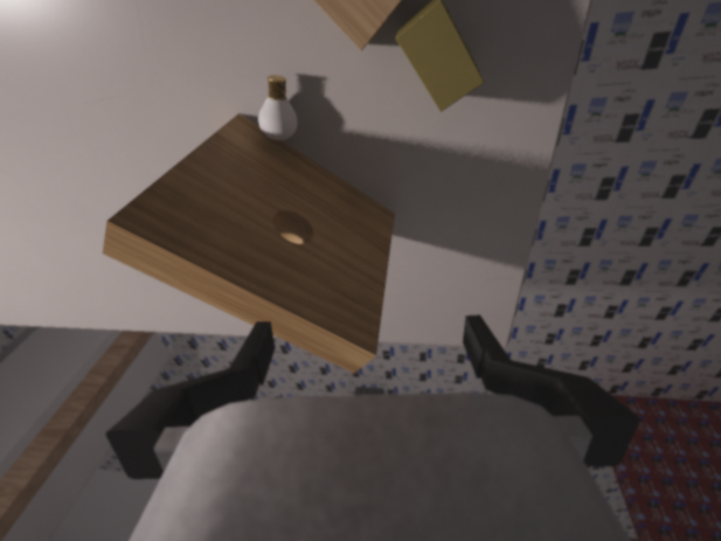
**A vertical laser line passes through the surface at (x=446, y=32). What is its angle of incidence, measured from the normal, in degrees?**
0°

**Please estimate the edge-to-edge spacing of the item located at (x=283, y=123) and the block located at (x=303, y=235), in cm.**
0.6 centimetres

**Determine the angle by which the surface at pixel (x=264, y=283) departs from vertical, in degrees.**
0°

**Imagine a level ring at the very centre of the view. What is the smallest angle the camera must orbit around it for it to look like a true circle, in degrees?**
43°

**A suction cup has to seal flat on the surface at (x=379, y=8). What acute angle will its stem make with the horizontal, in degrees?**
90°

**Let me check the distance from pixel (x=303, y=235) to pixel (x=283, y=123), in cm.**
7.4 centimetres

